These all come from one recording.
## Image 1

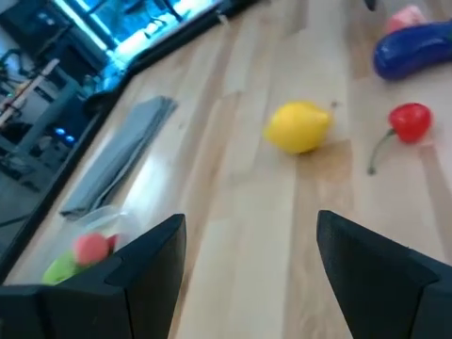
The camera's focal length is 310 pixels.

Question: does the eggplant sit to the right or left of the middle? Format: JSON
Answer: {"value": "right"}

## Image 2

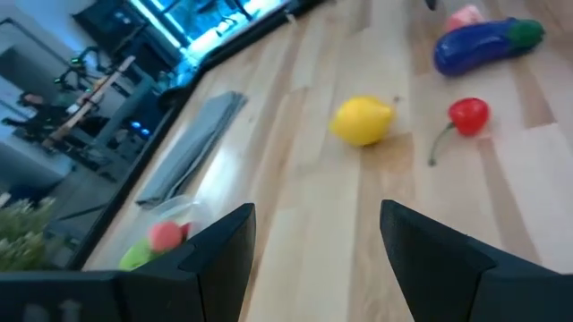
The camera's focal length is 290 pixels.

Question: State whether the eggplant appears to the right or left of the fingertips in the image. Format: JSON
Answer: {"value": "right"}

